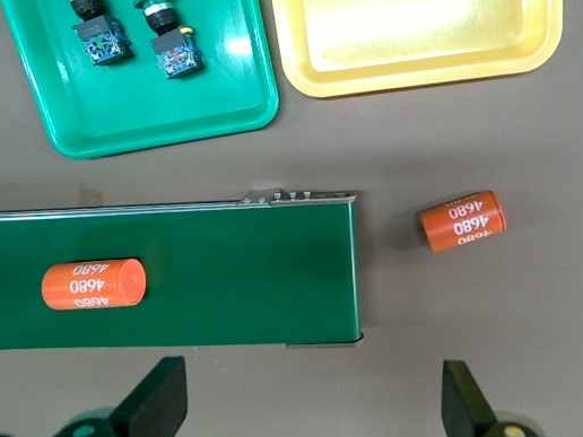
Query: To spot the green tray seen at x=122, y=107 near the beginning of an edge-to-edge sweep of the photo, should the sweep begin at the right or left edge?
Result: left
Query: Poking the green tray seen at x=122, y=107 so it moves toward the image's vertical centre line: right or left side?
Result: left
Query: If a vertical line through the gripper splits the frame and I delete the piece holding the orange cylinder seen at x=114, y=282, is it the left or right piece that gets deleted?
Result: left
